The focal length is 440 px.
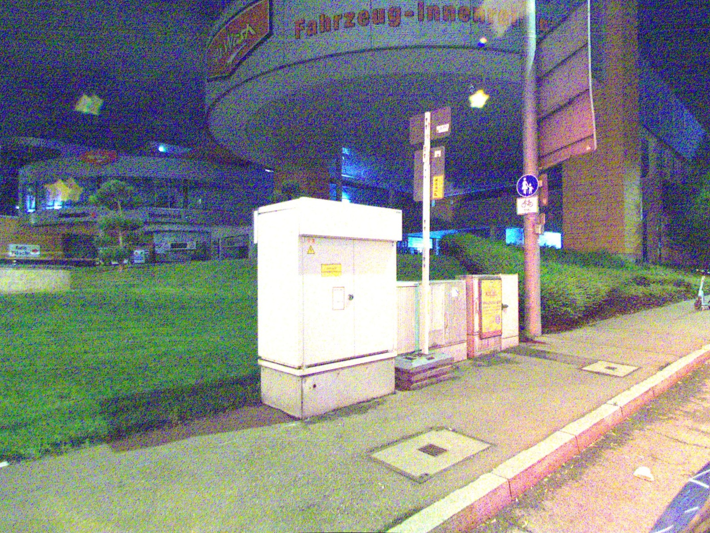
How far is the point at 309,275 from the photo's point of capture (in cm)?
396

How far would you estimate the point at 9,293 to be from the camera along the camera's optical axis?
601 cm

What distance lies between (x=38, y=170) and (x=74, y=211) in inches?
281

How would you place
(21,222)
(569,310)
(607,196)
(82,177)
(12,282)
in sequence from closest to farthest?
1. (12,282)
2. (569,310)
3. (607,196)
4. (82,177)
5. (21,222)

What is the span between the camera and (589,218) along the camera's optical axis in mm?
25290

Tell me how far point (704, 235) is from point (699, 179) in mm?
3629

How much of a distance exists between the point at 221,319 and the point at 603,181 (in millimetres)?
24606

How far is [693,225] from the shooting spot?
29.7m

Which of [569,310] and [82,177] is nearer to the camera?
[569,310]

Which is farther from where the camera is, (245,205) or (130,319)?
(245,205)

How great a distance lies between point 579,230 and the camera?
2570 cm

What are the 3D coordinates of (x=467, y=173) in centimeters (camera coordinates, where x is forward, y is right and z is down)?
(4859, 1243, -990)

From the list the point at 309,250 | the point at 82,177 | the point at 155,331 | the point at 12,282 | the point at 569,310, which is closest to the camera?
the point at 309,250

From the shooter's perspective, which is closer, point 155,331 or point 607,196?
point 155,331

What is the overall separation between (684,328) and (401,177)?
140 ft

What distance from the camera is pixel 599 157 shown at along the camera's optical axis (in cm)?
2489

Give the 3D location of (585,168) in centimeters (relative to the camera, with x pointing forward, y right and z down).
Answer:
(2540, 1327, -542)

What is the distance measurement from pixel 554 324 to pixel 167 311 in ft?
24.8

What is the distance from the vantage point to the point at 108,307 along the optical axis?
6.30m

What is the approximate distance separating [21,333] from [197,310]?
2440 mm

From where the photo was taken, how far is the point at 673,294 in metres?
17.8

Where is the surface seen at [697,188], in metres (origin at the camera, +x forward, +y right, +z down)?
(28.91, 22.33, -4.88)

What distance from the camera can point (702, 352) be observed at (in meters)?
6.95
